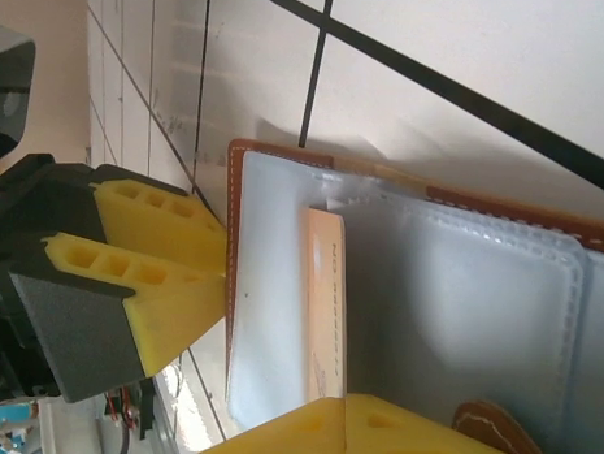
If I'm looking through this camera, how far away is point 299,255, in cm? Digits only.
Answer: 13.3
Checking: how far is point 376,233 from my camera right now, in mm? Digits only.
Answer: 110
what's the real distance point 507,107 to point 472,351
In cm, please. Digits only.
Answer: 4.3
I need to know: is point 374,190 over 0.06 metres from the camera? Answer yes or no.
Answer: Yes.
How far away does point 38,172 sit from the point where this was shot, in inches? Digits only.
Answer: 8.6
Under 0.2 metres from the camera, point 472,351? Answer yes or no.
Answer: Yes.
